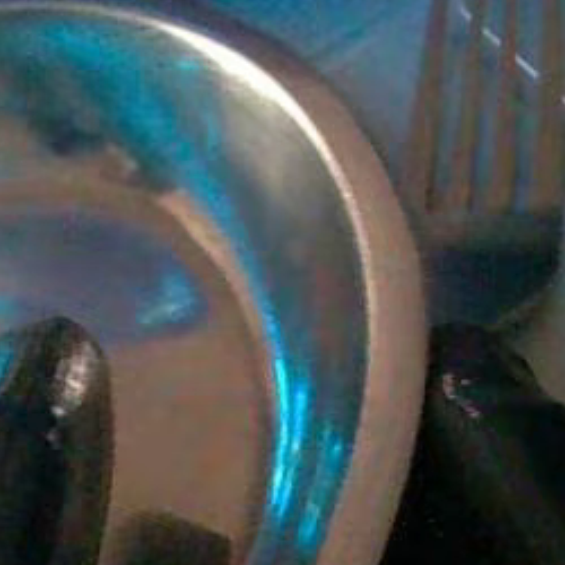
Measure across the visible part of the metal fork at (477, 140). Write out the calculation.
True size ≈ 2.1 cm
Opposite edges: (410, 140), (563, 140)
Apparent size = 563 - 410 = 153 px
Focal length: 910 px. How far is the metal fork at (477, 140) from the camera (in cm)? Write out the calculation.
Distance = focal length · true size / apparent size = 910 · 2.1 / 153 = 12.5 cm
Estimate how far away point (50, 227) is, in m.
0.157
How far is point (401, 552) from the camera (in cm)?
8.3
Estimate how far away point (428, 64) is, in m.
0.137
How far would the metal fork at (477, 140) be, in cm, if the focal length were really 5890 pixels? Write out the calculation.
Distance = focal length · true size / apparent size = 5890 · 2.1 / 153 = 80.8 cm
